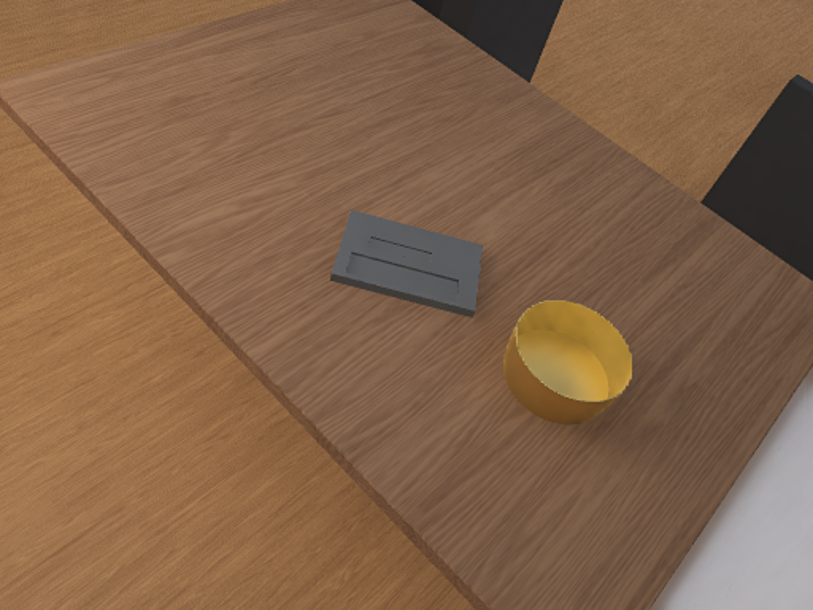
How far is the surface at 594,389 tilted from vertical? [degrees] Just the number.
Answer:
90
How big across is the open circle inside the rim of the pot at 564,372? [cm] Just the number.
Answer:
15.1
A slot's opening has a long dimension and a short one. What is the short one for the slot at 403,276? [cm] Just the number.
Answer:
4.0
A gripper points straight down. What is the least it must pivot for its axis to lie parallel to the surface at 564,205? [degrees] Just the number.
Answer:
90
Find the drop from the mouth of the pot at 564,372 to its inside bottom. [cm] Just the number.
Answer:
5.8
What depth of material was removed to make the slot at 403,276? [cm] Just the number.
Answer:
0.4
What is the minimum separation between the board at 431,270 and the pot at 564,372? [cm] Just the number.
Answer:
6.0
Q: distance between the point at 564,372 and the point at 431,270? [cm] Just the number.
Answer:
22.6
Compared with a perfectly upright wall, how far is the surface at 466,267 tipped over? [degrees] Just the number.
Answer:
90
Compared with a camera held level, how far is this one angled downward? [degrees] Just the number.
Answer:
49
